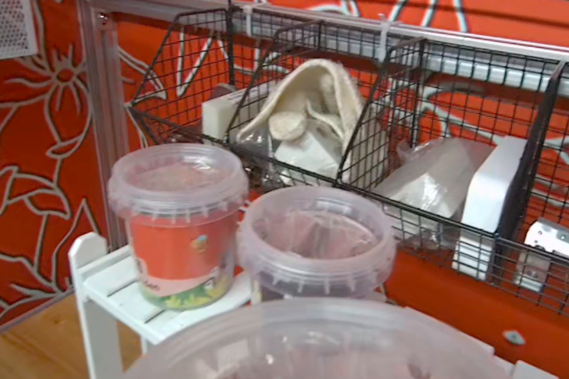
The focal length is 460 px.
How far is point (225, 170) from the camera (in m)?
0.26
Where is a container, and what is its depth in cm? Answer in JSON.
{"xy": [165, 208], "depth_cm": 22.6}
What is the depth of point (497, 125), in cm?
43.8
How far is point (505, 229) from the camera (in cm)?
31.6
